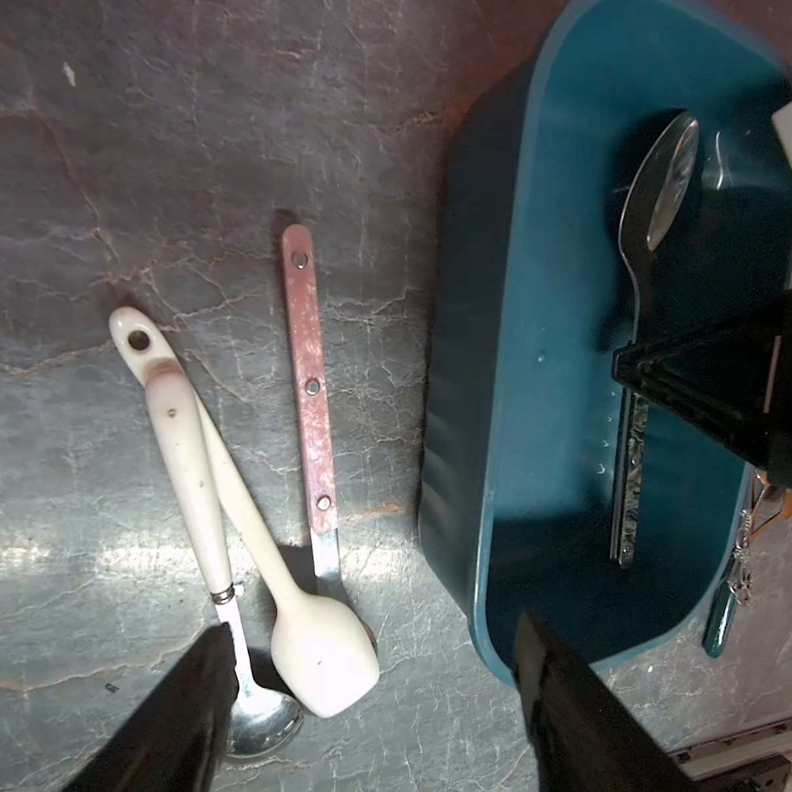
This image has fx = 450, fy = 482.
Give the straight-line distance between the dark teal storage box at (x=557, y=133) and the tool tip. Use cm. Tell me briefly.
Answer: approx 22.0 cm
what correction lines the end effector up with the white spoon at (x=324, y=653)? horizontal and vertical
Use cm. Tell me briefly.
Answer: Go 2.2 cm to the left and 8.1 cm down.
Measured only along the gripper's pointing direction, how far away from the fingertips is the white spoon at (x=324, y=653) (cm)? Tell me briefly.
Answer: Still 5.4 cm.
